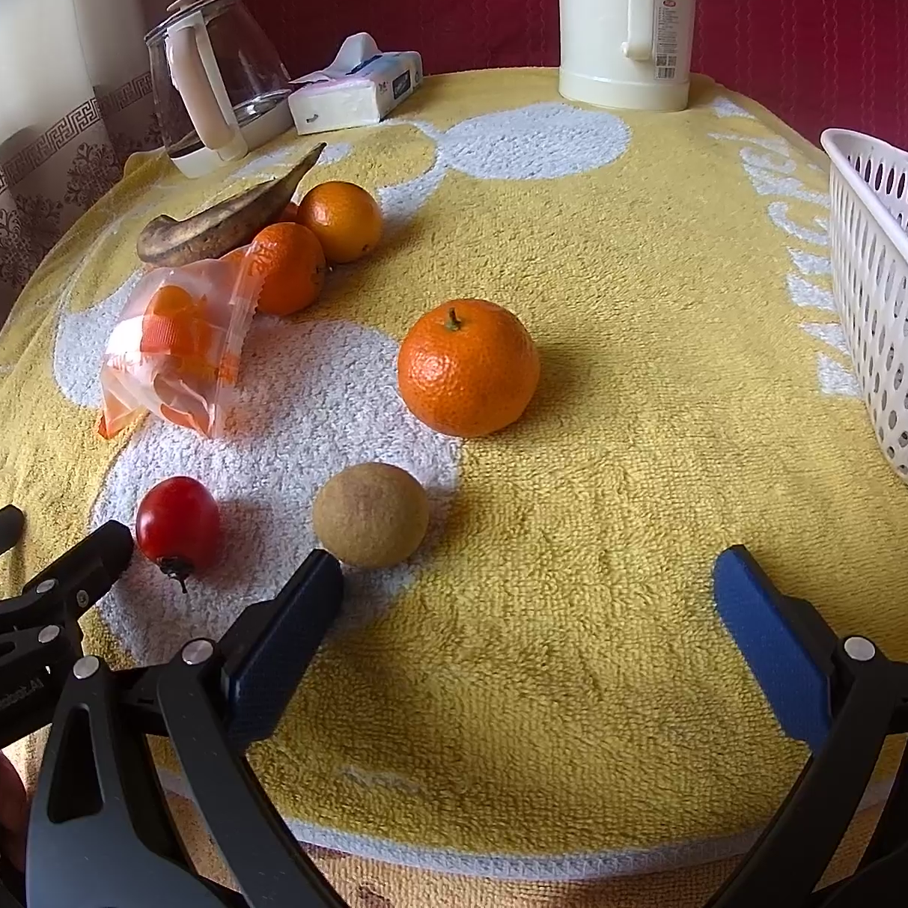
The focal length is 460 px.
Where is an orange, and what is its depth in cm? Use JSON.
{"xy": [467, 358], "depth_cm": 11.4}
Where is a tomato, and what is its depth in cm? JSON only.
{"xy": [176, 514], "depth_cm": 10.0}
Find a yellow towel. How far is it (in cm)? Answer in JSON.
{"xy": [534, 700], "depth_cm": 9.0}
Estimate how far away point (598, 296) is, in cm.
17.1
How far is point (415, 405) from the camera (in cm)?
12.2
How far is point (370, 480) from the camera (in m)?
0.103
